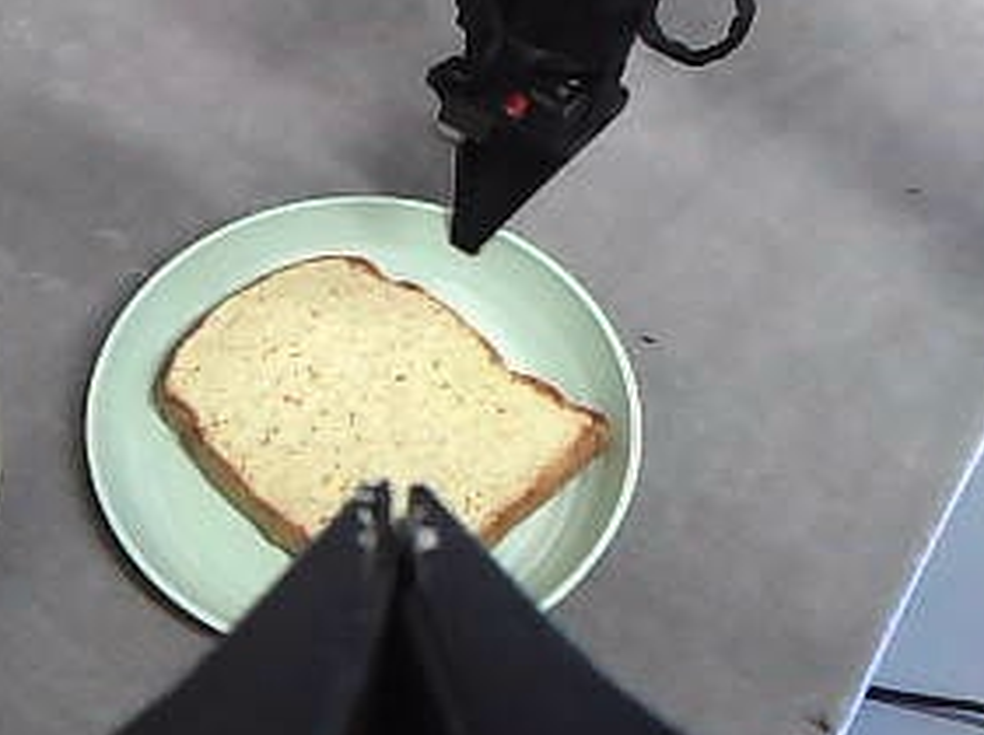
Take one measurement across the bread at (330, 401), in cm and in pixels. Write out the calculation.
Physical size: about 14.2 cm
Edge pixels: (208, 315), (507, 527)
Apparent size = sqrt((507 - 208)^2 + (527 - 315)^2) = 367 px
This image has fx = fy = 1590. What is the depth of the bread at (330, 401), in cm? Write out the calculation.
Depth = focal length * physical size / apparent size = 1590 * 14.2 / 367 = 61.5 cm
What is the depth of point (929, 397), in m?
0.632
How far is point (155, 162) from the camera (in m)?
0.681
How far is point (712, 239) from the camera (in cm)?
67.7
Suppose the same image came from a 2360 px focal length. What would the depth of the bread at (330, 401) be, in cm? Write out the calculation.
Depth = focal length * physical size / apparent size = 2360 * 14.2 / 367 = 91.3 cm
